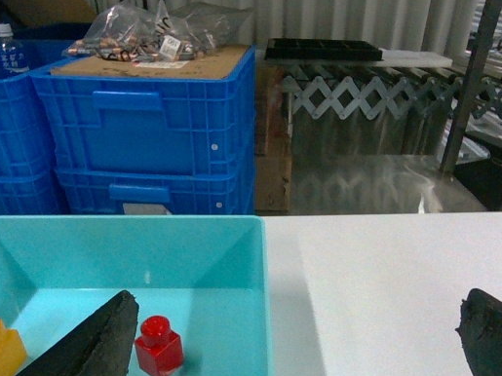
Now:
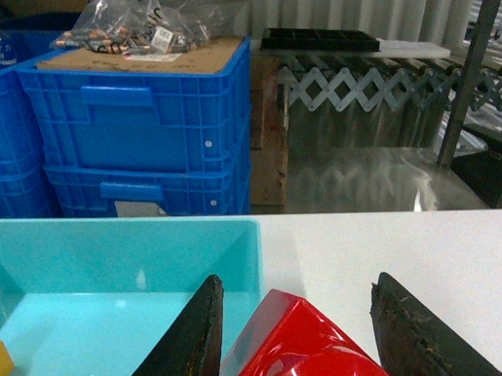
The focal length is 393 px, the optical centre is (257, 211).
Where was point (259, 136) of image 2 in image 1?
[264, 143]
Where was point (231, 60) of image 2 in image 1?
[237, 67]
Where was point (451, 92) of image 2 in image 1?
[453, 100]
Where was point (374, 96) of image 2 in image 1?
[377, 105]
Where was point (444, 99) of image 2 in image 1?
[447, 108]
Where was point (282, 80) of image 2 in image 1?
[286, 89]
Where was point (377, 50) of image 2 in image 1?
[380, 59]
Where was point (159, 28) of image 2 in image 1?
[167, 37]
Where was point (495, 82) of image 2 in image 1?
[497, 90]
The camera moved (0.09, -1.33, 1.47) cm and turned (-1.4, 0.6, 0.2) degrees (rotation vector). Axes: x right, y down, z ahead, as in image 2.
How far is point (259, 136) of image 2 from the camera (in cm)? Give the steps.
In image 1: (264, 143)
Lens distortion: small
Without the rotation = (264, 143) rotated by (1.4, -0.6, -0.2) degrees = (260, 133)
Disparity in y = 133 - 136 = -3 px, too small to triangulate
Depth ~ 103.6 cm
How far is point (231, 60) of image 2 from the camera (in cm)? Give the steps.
In image 1: (237, 67)
Lens distortion: small
Without the rotation = (237, 67) rotated by (1.4, -0.6, -0.2) degrees = (232, 56)
Disparity in y = 56 - 60 = -4 px, too small to triangulate
Depth ~ 65.4 cm
